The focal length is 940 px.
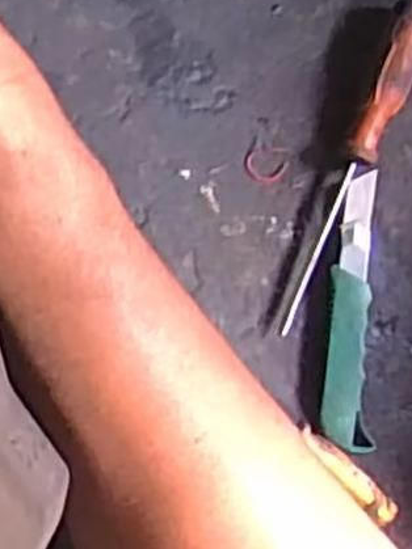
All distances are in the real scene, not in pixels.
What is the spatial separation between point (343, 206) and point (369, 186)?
0.82 inches

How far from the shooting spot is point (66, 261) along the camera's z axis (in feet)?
0.79

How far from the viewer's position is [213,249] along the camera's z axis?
2.021 ft

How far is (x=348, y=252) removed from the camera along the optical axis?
61.2 cm

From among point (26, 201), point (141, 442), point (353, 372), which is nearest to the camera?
point (26, 201)

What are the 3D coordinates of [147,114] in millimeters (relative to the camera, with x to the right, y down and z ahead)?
(-37, -102, 613)

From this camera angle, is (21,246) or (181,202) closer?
(21,246)

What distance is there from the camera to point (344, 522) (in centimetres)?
29.2

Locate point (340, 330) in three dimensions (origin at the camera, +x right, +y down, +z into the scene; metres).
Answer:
(0.088, 0.037, 0.607)

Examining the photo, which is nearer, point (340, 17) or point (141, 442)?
point (141, 442)

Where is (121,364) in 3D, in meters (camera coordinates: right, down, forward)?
(-0.023, 0.024, 0.252)

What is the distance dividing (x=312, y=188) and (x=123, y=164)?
0.12 meters

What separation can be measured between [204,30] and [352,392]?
253 millimetres

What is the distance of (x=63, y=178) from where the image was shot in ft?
0.78

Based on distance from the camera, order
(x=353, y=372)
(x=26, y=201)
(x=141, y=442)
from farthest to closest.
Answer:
(x=353, y=372), (x=141, y=442), (x=26, y=201)

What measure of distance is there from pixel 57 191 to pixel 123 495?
8.9 cm

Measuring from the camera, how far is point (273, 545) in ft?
0.88

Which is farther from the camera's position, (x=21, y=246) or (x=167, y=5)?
(x=167, y=5)

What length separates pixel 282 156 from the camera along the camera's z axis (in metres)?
0.62

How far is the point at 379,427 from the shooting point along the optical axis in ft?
2.03

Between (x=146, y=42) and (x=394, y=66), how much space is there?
0.16 m

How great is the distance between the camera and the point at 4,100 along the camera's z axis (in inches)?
9.00

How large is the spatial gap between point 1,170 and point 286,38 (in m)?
0.42
